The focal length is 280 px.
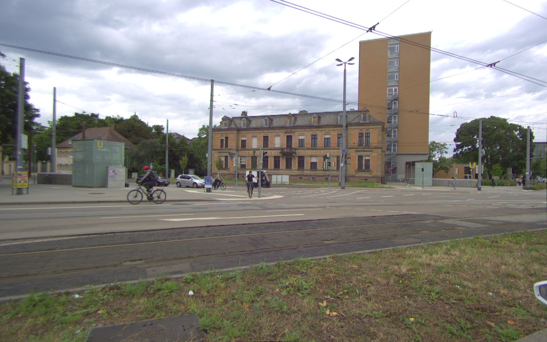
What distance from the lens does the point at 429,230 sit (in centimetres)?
759

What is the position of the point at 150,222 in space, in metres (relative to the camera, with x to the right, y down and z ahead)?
(-3.61, 1.36, 8.08)

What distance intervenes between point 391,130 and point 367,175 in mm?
30930

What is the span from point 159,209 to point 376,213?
8374 millimetres

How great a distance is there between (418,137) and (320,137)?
34.3 m

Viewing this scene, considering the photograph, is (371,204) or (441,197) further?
(441,197)

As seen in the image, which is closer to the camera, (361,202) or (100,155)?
(361,202)

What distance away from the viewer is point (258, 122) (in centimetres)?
6055

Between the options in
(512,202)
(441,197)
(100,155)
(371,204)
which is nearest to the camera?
(371,204)

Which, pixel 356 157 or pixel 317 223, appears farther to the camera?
pixel 356 157

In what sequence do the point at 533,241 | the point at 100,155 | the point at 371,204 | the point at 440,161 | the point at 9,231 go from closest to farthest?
the point at 533,241 < the point at 9,231 < the point at 371,204 < the point at 100,155 < the point at 440,161

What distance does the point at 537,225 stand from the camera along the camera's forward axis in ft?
26.1

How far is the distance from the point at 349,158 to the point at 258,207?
142ft

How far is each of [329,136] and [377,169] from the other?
35.3ft

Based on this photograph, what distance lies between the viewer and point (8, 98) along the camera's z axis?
26.1 m

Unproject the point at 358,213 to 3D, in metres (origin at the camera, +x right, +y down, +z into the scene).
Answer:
(3.19, 1.47, 10.75)

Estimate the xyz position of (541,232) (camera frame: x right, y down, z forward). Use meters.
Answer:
(6.82, 1.46, 7.20)

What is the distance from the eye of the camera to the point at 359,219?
30.1ft

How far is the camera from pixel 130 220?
8.23m

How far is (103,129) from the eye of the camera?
7214 centimetres

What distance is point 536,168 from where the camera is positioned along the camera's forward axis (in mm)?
53961

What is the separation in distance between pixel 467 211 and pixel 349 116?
149ft

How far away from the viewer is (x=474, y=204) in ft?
49.1
